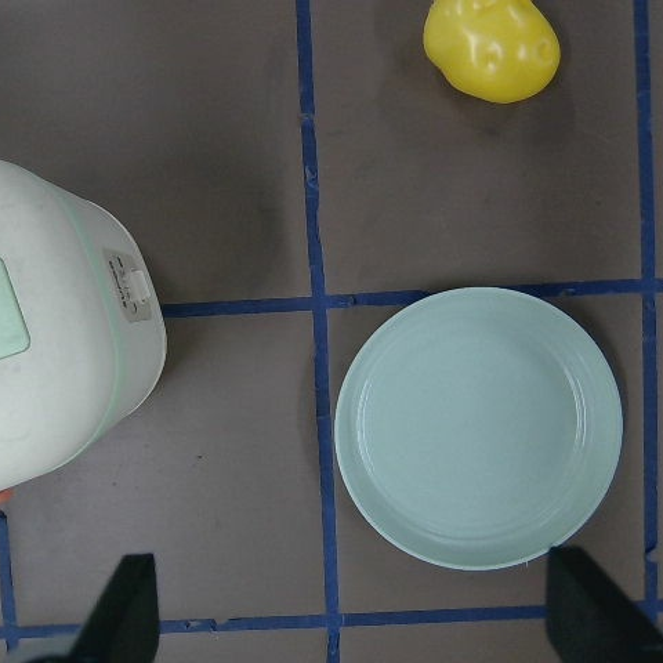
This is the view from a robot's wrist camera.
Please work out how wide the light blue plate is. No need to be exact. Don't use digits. Twenty centimetres.
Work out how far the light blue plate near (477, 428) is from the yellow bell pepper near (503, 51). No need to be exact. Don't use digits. Twenty-six centimetres.
